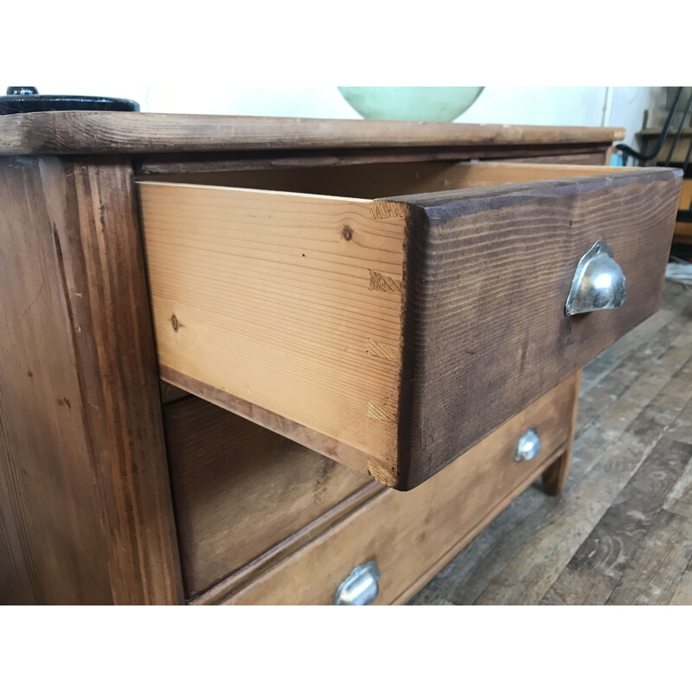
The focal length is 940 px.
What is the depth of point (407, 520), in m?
1.456
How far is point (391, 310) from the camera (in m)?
0.882
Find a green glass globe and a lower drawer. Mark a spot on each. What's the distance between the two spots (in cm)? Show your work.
Green glass globe: at (410, 102), depth ≈ 162.0 cm
Lower drawer: at (419, 516), depth ≈ 147.8 cm
Gap across the image ≈ 68.6 cm
Depth gap = 162.0 - 147.8 = 14.2 cm
Straight-line distance = √(gap across the image² + depth gap²) = √(68.6² + 14.2²) = 70.1 cm
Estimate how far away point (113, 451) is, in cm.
108.1
